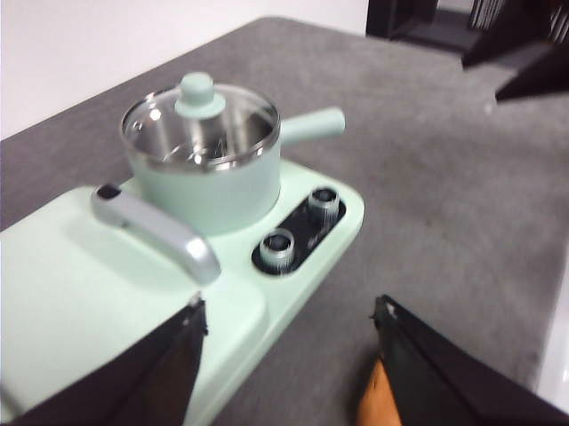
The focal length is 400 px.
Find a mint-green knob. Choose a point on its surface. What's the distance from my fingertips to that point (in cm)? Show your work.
Where the fingertips would meet: at (294, 310), depth ~ 12.3 cm
Mint-green knob: at (200, 102), depth ~ 38.1 cm
Forward = object depth - fingertip depth = 38.1 - 12.3 = 25.8 cm
Right of the fingertips ~ -8.7 cm
Down from the fingertips ~ -13.4 cm
Total distance = sqrt(forward**2 + right**2 + down**2) = sqrt(25.8**2 + (-8.7)**2 + (-13.4)**2) = 30.3 cm
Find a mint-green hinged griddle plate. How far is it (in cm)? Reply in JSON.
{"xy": [87, 288], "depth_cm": 32.7}
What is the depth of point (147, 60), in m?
0.823
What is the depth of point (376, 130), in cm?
66.6
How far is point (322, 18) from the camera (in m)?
1.331
